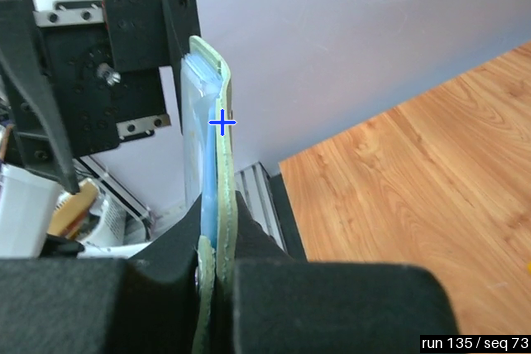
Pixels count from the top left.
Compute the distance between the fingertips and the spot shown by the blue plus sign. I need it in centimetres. 5.0 centimetres.
